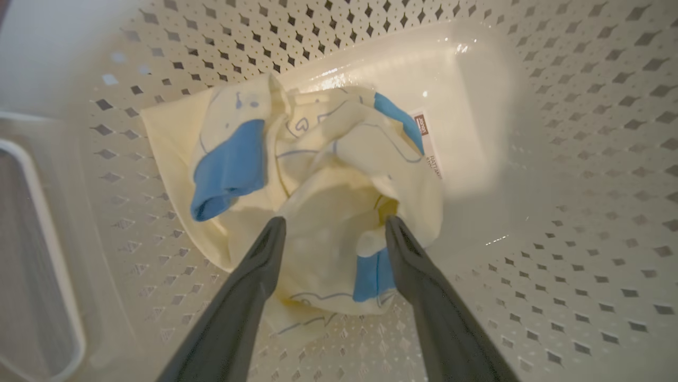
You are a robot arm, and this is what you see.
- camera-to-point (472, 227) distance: 21.8 cm
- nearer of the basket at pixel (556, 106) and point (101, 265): point (101, 265)
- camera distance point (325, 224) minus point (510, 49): -8.0 cm
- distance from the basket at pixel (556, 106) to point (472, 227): 11.7 cm
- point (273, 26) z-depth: 15.5 cm
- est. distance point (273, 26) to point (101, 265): 17.8 cm
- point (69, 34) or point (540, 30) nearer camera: point (69, 34)
